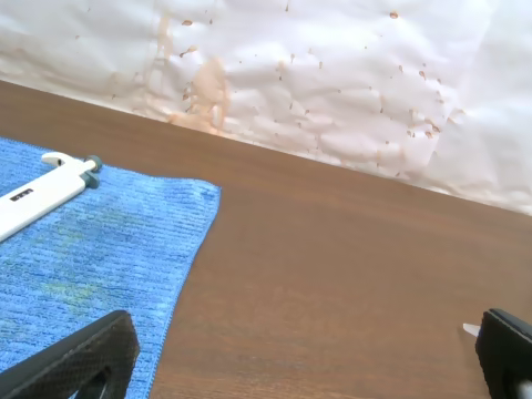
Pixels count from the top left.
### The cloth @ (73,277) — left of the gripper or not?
yes

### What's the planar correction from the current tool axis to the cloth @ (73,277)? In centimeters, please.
Left by 19.1cm, down by 10.9cm.

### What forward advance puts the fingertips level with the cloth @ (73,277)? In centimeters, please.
Roughly 14.6cm.

